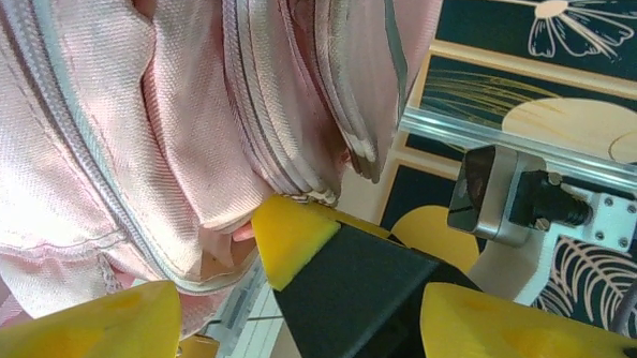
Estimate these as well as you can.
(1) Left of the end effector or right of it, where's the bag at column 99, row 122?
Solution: left
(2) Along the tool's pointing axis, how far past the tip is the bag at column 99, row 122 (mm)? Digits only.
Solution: 30
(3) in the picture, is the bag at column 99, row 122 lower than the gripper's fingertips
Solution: no
